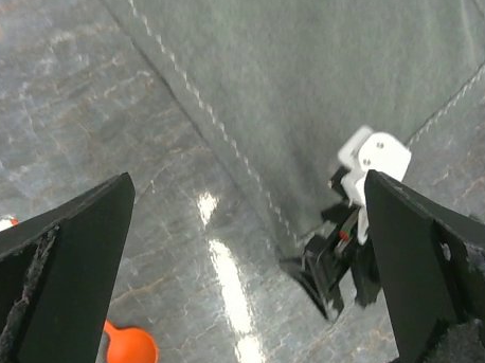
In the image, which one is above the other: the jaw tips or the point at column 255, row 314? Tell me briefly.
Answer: In the image, the jaw tips are above the point at column 255, row 314.
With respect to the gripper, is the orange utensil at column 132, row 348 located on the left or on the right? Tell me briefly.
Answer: Measured against the claw, the orange utensil at column 132, row 348 lies left.
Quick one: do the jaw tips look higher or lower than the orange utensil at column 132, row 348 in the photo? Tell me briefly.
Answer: The jaw tips are higher in the photo.
